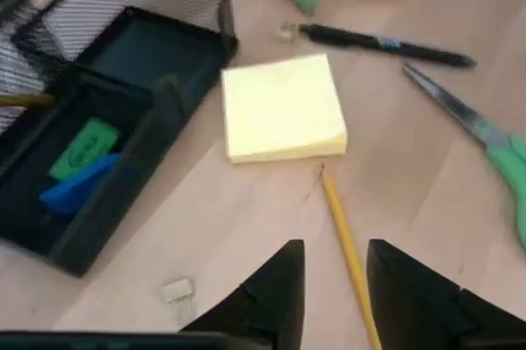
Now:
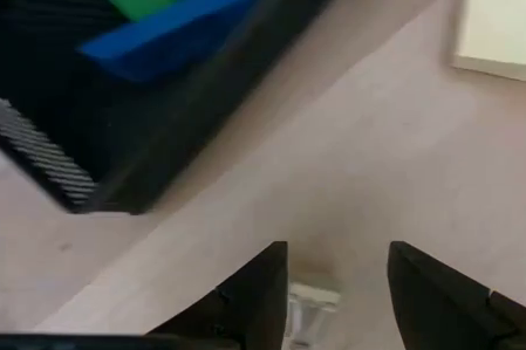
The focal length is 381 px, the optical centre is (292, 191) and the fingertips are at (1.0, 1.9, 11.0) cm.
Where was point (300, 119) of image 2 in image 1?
[163, 206]
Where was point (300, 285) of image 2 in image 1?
[169, 284]
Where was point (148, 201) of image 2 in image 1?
[85, 268]
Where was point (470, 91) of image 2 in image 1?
[245, 171]
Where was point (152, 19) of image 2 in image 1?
[75, 176]
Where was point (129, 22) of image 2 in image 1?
[62, 181]
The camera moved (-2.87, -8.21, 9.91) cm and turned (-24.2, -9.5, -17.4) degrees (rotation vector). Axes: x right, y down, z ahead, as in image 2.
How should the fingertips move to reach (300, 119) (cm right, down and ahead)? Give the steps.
Same point in image 1: (163, 206)
Lens distortion: small
Without the rotation = (163, 206) rotated by (24.2, 9.5, 17.4) degrees = (248, 9)
Disparity in y = 9 − 119 = -110 px
Pixels from centre = 9 − 191 = -182 px
Depth = (focal length × move down − pixels from centre × move ahead) / disparity = (381 × (-8.21) − (-182) × 9.91) / (-110) = (-3128.01 − (-1803.62)) / (-110) = -1324.39 / (-110) = 12.0 cm
Right of the camera = (x − centre x) × depth / focal length = (300 − 292) × 12.0 / 381 = 0.3 cm
Down from the camera = (y − centre y) × depth / focal length = (119 − 191) × 12.0 / 381 = -2.3 cm
Offset = (right, down, depth) − fingertips = (0.3, -2.3, 12.0) − (1.0, 1.9, 11.0) = (-0.7, -4.2, 1.0) cm
Would closing now pinch that exact spot? no
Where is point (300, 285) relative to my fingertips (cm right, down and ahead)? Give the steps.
Same point in image 1: (169, 284)
Lens distortion: small
Without the rotation = (169, 284) rotated by (24.2, 9.5, 17.4) degrees = (238, 92)
Disparity in y = 92 − 285 = -193 px
Pixels from centre = 92 − 191 = -99 px
Depth = (focal length × move down − pixels from centre × move ahead) / disparity = (381 × (-8.21) − (-99) × 9.91) / (-193) = (-3128.01 − (-981.09)) / (-193) = -2146.92 / (-193) = 11.1 cm
Right of the camera = (x − centre x) × depth / focal length = (300 − 292) × 11.1 / 381 = 0.2 cm
Down from the camera = (y − centre y) × depth / focal length = (285 − 191) × 11.1 / 381 = 2.7 cm
Offset = (right, down, depth) − fingertips = (0.2, 2.7, 11.1) − (1.0, 1.9, 11.0) = (-0.8, 0.8, 0.1) cm
Would closing now pinch that exact spot? yes
